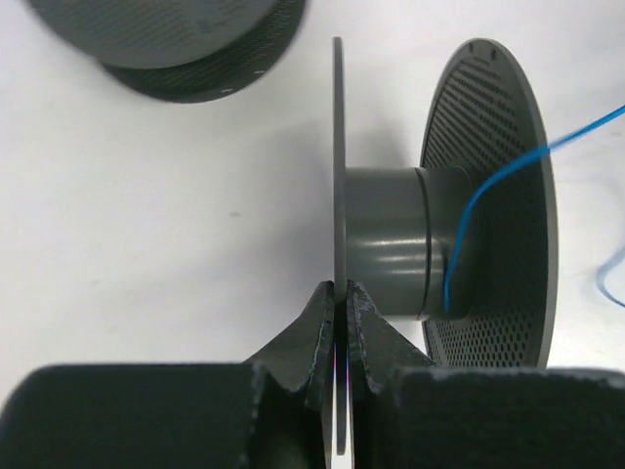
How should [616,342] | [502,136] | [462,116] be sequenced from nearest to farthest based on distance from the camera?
[502,136], [462,116], [616,342]

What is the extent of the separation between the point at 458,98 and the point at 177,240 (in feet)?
0.780

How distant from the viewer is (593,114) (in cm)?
31.1

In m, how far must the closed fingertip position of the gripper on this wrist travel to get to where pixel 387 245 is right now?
0.039

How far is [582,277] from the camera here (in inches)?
11.97

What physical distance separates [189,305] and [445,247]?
0.227 meters

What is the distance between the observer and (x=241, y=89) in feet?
1.126

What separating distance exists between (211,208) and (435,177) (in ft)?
0.666

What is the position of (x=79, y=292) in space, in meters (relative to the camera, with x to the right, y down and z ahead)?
(-0.183, 0.046, 0.349)

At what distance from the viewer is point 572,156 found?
0.311 metres

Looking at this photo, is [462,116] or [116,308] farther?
[116,308]

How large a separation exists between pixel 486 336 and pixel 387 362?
0.107 meters

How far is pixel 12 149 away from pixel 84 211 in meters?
0.081

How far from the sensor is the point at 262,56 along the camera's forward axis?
335mm

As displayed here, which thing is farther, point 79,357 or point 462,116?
point 79,357

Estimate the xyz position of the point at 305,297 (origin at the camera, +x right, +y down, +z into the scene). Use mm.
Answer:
(-5, 49, 328)

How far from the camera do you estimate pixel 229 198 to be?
34.0cm

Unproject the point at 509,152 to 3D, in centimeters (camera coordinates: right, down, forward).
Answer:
(7.4, -3.1, 15.2)

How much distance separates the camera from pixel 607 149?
30.8 cm

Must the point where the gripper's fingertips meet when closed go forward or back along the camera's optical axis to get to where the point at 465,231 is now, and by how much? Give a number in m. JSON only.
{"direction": "forward", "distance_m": 0.028}

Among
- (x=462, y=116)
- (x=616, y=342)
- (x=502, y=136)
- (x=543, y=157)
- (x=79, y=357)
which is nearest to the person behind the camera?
(x=543, y=157)

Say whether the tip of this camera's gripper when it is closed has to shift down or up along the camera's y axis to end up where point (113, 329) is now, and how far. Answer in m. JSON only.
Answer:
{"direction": "down", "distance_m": 0.055}

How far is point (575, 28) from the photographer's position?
0.316m

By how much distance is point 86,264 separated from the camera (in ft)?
1.148

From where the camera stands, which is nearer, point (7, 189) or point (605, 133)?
point (605, 133)

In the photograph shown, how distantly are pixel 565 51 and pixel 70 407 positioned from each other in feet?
1.282

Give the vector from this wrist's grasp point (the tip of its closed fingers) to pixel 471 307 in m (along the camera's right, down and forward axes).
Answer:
(0.059, 0.012, 0.034)
